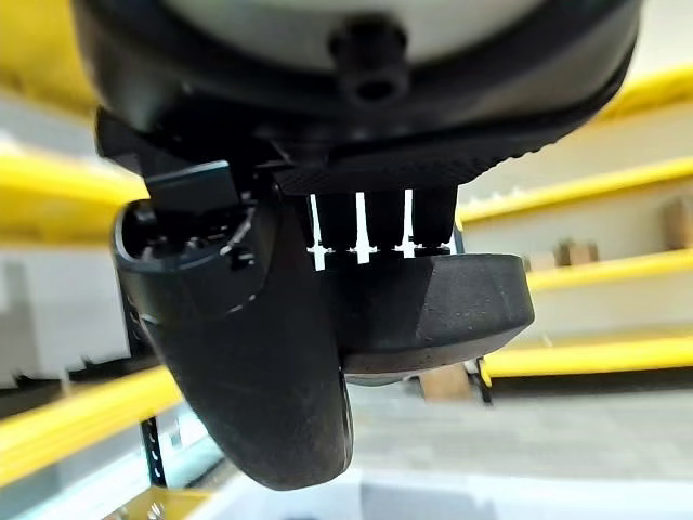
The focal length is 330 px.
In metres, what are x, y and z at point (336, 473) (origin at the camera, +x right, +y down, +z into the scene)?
(-0.003, 0.055, 0.089)

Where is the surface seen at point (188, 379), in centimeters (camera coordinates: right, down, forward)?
(-3.1, 2.1, 6.5)

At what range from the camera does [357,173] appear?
3.15 inches

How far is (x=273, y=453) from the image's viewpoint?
0.073 m

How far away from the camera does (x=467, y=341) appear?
0.088 meters

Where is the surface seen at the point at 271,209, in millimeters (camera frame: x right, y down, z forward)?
(-14, -11, 59)

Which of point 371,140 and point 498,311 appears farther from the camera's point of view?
point 498,311

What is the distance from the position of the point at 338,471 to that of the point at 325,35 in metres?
0.098

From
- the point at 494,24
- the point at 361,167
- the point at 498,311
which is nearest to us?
the point at 494,24

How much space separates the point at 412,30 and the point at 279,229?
3.7cm

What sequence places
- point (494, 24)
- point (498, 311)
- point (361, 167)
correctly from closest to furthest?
point (494, 24) → point (361, 167) → point (498, 311)

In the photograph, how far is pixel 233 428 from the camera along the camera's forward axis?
70 mm

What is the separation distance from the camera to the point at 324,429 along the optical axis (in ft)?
0.250

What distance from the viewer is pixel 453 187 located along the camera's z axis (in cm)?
11.3

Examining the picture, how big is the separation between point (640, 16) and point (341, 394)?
9.0 cm

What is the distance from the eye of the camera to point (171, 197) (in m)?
0.056

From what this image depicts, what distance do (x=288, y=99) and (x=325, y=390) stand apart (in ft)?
0.187

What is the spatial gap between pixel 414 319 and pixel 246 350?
4.4 cm

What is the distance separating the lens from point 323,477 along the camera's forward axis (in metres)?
0.084

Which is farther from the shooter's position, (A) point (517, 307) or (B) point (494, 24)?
(A) point (517, 307)

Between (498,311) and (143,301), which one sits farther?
(498,311)

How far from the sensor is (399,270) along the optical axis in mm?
92
